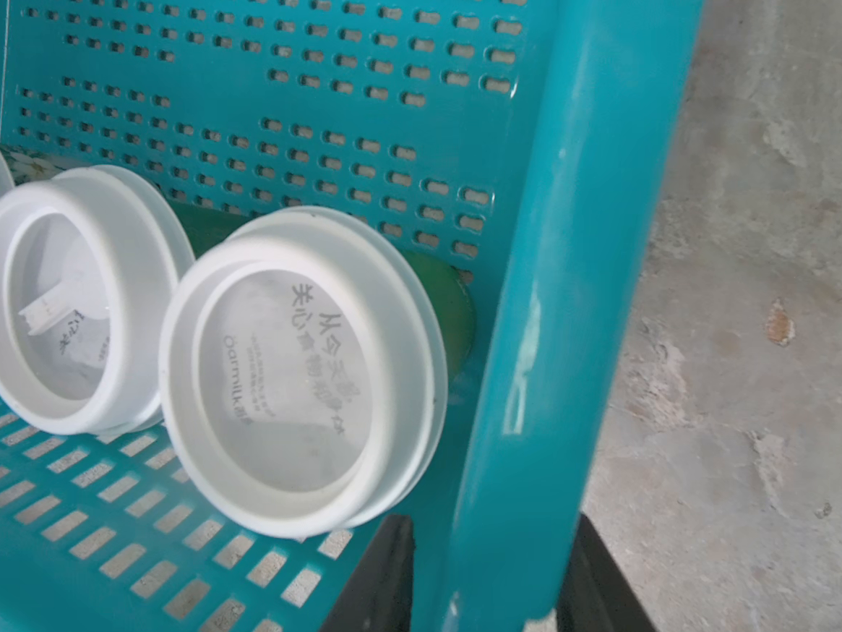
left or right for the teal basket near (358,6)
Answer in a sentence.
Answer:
From the hand's current position, the teal basket near (358,6) is to the left.
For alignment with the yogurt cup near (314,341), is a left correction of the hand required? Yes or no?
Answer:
Yes
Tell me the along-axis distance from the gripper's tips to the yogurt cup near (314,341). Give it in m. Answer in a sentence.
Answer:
The fingertips would come level with the yogurt cup near (314,341) after a forward move of 0.036 m.
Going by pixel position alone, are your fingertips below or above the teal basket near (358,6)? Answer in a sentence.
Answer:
The fingertips appear below the teal basket near (358,6) in the photo.
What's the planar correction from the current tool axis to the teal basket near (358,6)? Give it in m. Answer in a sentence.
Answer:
To center the teal basket near (358,6) on the tool axis, the gripper moves 0.053 m left and 0.083 m up.
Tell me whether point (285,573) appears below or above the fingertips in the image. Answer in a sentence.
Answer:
In the image, point (285,573) is below the fingertips.
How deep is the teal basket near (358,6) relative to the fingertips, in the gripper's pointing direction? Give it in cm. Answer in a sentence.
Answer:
The forward distance from the fingertips along the gripper's pointing direction to the teal basket near (358,6) is 15.3 cm.
